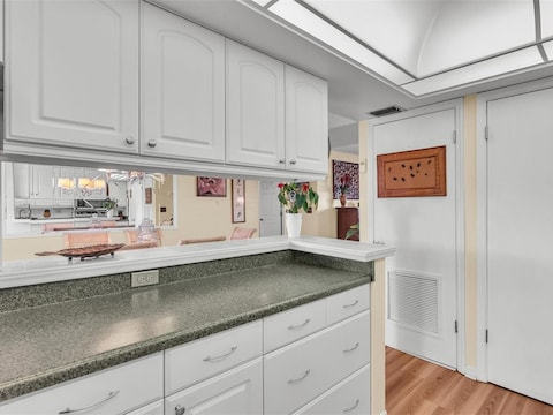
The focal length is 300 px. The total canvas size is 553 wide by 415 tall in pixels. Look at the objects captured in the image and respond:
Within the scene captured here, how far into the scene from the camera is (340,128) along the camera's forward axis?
348 cm

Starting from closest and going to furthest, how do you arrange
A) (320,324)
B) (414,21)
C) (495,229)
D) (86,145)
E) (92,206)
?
(86,145)
(320,324)
(414,21)
(495,229)
(92,206)

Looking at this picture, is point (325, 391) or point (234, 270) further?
point (234, 270)

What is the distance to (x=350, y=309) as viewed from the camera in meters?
1.56

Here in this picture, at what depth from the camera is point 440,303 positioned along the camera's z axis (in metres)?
2.29

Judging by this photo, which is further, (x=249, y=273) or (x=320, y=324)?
(x=249, y=273)

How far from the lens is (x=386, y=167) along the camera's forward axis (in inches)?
103

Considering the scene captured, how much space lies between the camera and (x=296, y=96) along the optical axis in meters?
1.81

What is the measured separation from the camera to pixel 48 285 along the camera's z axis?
1.26 meters

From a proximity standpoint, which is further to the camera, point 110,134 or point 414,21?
point 414,21

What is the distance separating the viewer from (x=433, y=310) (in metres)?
2.34

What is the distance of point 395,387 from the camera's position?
2.07m

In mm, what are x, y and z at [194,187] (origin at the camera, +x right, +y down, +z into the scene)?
(-1429, -356, 5409)

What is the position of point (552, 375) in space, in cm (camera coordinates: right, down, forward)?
(176, 106, 180)

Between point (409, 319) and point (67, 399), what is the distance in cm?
241

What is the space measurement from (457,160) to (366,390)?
5.60 ft

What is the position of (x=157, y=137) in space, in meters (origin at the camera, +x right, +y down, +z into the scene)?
(-0.51, -0.30, 1.33)

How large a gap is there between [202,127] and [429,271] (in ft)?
6.69

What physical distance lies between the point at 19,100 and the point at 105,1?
502 mm

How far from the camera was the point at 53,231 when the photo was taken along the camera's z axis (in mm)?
4626

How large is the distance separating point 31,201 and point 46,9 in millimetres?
4273

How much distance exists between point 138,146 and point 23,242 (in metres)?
4.05

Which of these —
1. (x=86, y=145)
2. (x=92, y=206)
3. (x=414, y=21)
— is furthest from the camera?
(x=92, y=206)
